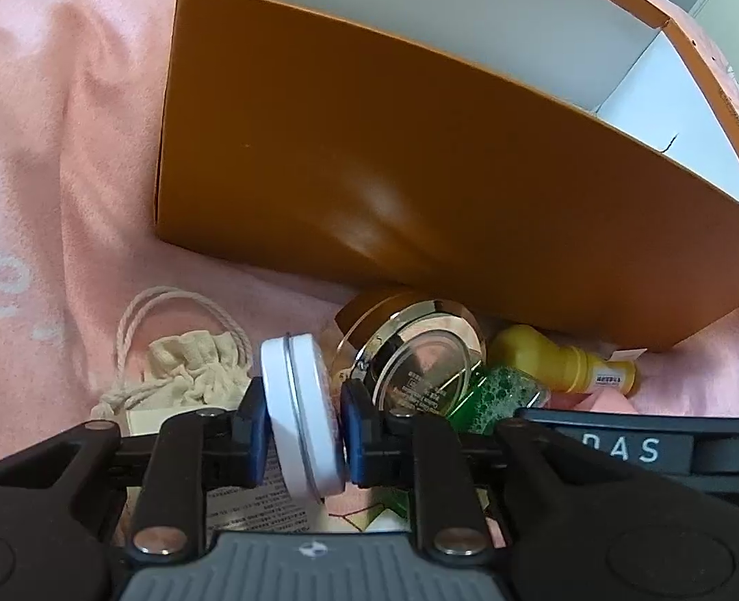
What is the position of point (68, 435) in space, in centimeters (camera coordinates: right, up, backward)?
(-5.7, -2.7, -8.4)

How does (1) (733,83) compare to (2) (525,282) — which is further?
(1) (733,83)

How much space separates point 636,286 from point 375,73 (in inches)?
6.22

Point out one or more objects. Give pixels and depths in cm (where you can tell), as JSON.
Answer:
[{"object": "printed card", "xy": [256, 505]}, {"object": "open orange box", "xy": [447, 175], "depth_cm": 15.7}, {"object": "small white tin", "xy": [300, 418], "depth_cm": 12.1}, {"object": "beige drawstring pouch", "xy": [187, 372], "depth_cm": 16.9}]

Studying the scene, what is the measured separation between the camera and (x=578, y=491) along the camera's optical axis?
0.071 m

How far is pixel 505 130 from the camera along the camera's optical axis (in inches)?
5.50

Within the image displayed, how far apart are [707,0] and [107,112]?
286.2cm

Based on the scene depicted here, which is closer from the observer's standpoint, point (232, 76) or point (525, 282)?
point (232, 76)

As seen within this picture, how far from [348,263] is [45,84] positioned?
0.137 meters

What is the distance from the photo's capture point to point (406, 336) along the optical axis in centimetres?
19.0

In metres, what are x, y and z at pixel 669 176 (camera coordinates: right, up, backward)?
(0.104, 0.040, -0.150)

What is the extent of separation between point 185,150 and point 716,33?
2.739 meters

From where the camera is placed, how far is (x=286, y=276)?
0.205m

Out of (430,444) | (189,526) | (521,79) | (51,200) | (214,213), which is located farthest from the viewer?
(521,79)

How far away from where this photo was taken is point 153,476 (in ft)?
0.244

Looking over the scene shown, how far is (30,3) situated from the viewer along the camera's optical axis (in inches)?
6.24

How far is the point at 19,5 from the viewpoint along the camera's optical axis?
0.155 meters

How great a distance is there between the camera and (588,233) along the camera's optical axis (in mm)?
180
